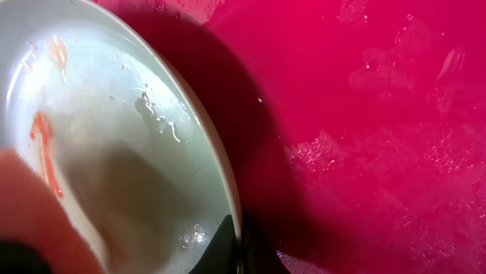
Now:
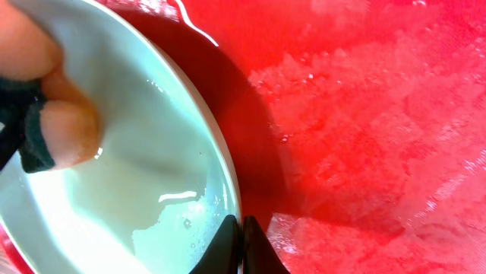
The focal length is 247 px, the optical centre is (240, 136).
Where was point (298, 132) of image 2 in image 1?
[339, 214]
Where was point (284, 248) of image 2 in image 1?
out of view
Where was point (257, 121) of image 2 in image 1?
[291, 199]
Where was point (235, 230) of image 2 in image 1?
on the gripper
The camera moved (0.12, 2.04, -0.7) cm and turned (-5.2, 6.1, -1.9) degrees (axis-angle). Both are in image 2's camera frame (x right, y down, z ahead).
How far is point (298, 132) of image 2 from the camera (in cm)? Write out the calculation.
In image 1: (339, 214)
Lens distortion: small
With the camera's turn undone = (339, 214) rotated by (5.2, -6.1, 1.9) degrees = (306, 190)
Disparity in y = 190 - 132 = 58 px
Pixels from centre = 190 - 136 = 54 px
Depth = (focal length · move down - pixels from centre · move ahead) / disparity = (247 · 2.04 - 54 · (-0.7)) / 58 = (503.88 - (-37.8)) / 58 = 541.68 / 58 = 9.3 cm
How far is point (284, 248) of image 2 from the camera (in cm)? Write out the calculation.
In image 1: out of view, so can't triangulate
Estimated depth ≈ 10.7 cm
